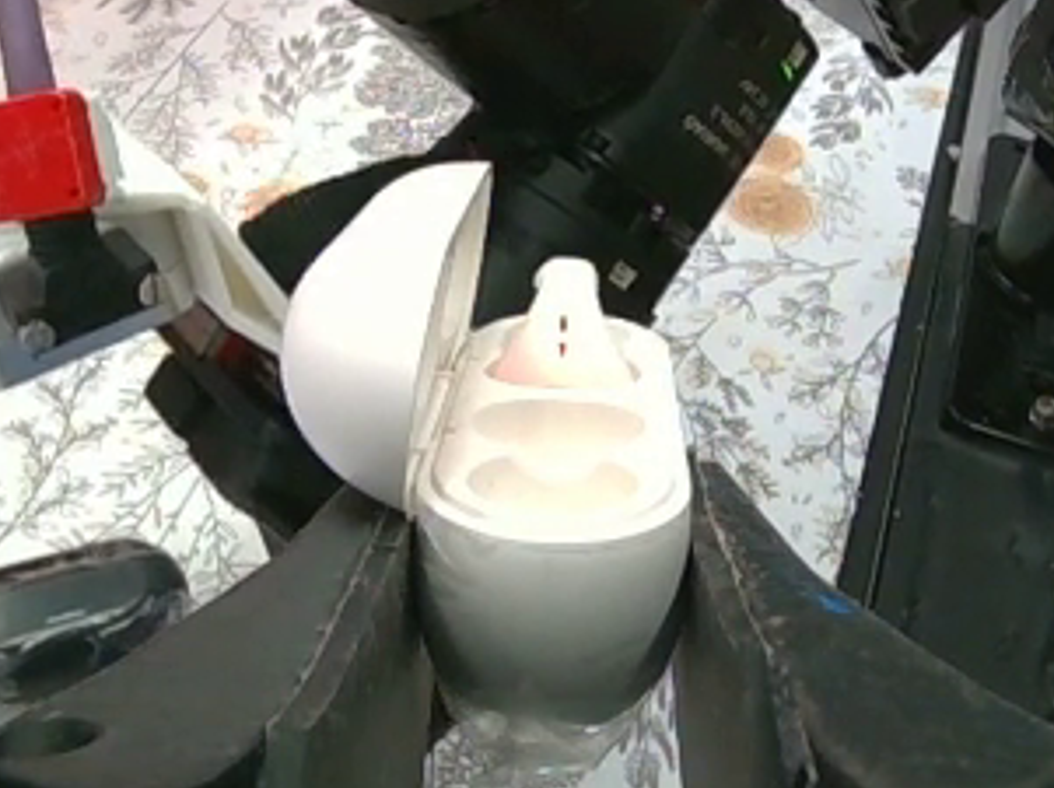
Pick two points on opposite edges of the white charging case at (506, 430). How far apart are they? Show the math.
Real span ≈ 5.1 cm
Edges: (378, 196), (647, 687)
Span in pixels = √((647 − 378)² + (687 − 196)²) = 560 px
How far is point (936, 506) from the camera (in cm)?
47.4
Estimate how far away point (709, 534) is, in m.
0.119
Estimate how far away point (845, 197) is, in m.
0.599
